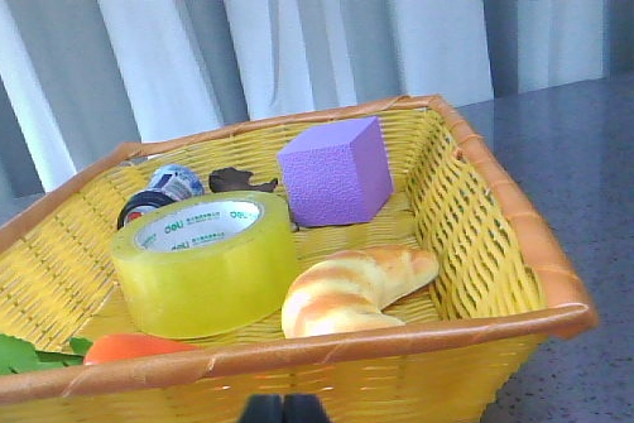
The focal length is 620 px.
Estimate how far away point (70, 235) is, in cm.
43.0
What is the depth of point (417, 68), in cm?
71.7
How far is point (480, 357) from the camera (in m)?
0.196
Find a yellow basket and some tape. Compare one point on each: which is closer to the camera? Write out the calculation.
Yellow basket: pixel (262, 360), depth: about 19.2 cm
Tape: pixel (206, 262), depth: about 33.8 cm
Comparison: 19.2 < 33.8
Closer to the camera: yellow basket
